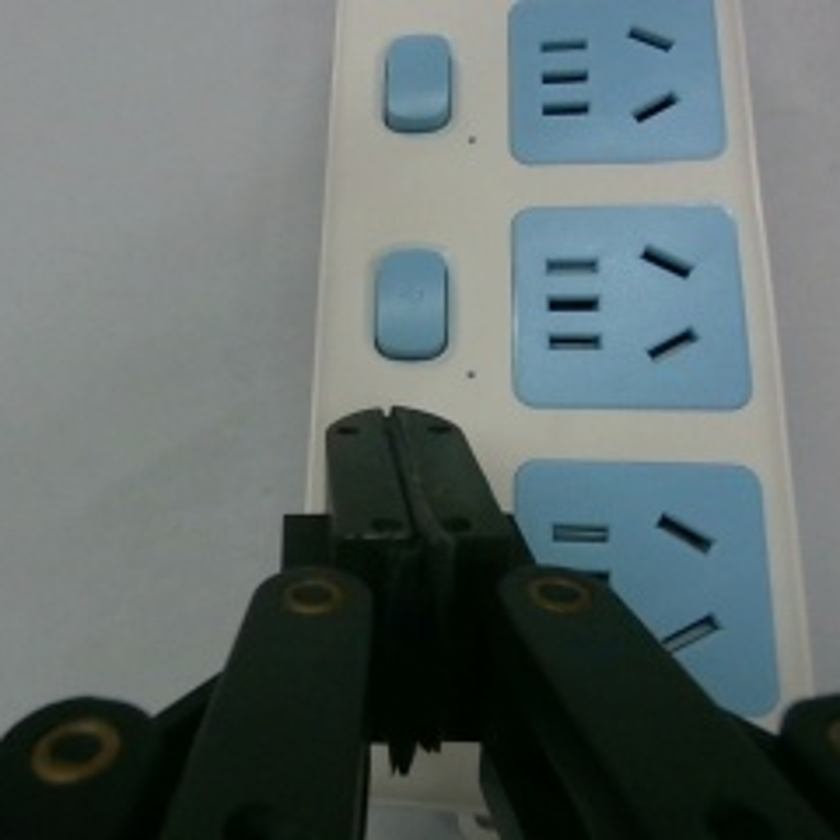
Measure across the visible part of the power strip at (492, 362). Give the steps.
Actual size ≈ 6.9 cm
Endpoints: (316, 362), (778, 362)
Apparent size = 778 - 316 = 462 px
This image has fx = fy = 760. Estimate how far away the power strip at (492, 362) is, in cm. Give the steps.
Depth = focal length × actual size / apparent size = 760 × 6.9 / 462 = 11.4 cm
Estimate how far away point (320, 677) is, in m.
0.061
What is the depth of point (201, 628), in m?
0.142
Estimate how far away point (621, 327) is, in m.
0.116
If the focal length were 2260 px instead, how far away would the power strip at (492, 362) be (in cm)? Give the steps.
Depth = focal length × actual size / apparent size = 2260 × 6.9 / 462 = 33.8 cm
